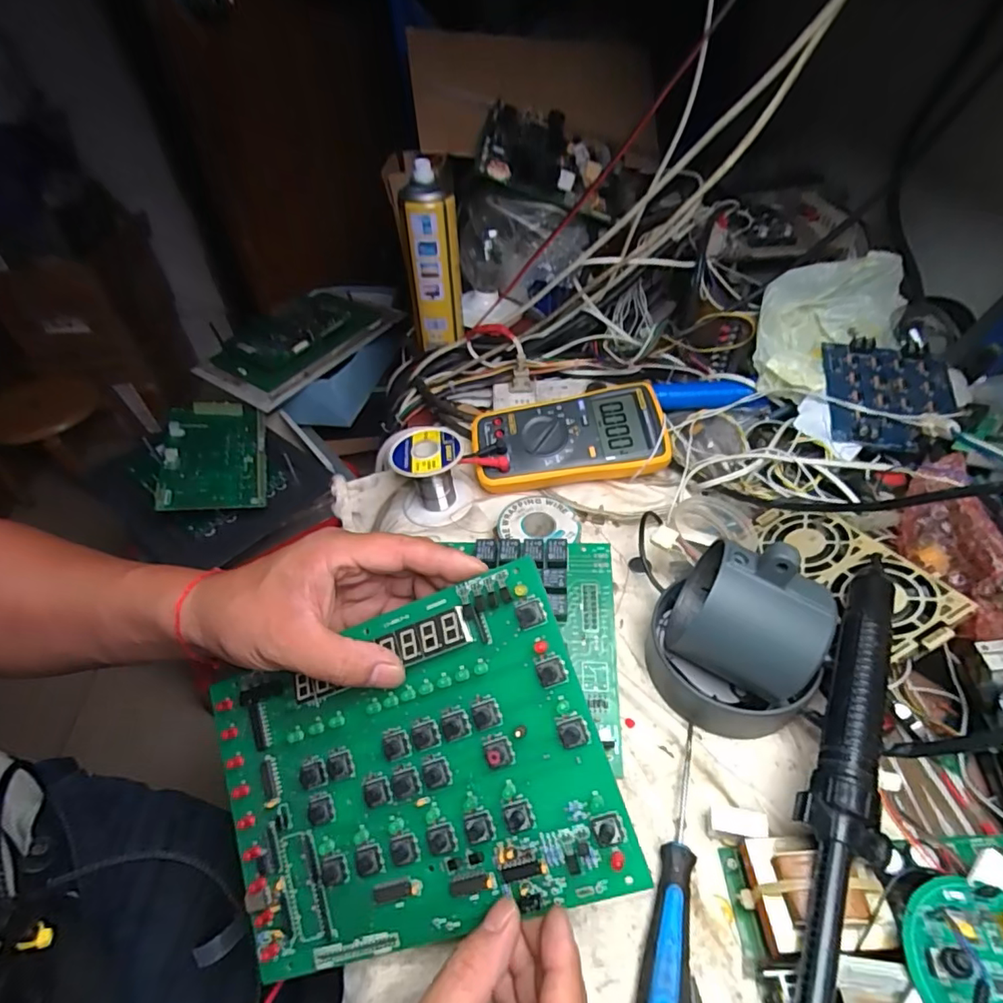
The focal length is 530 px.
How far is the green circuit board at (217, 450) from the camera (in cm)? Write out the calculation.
Edge pixels: (159, 456), (266, 456)
Physical size ≈ 14.0 cm
Size in the image = 266 − 159 = 107 px
Depth = focal length × physical size ÷ size in the image = 530 × 14.0 ÷ 107 = 69.3 cm
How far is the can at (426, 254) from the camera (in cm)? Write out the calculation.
Edge pixels: (419, 155), (448, 345)
Physical size ≈ 23.4 cm
Size in the image = √((448 − 419)² + (345 − 155)²) = 192 px
Depth = focal length × physical size ÷ size in the image = 530 × 23.4 ÷ 192 = 64.6 cm
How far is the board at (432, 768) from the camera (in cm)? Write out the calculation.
Edge pixels: (230, 816), (594, 720)
Physical size ≈ 19.7 cm
Size in the image = √((594 − 230)² + (816 − 720)²) = 376 px
Depth = focal length × physical size ÷ size in the image = 530 × 19.7 ÷ 376 = 27.8 cm
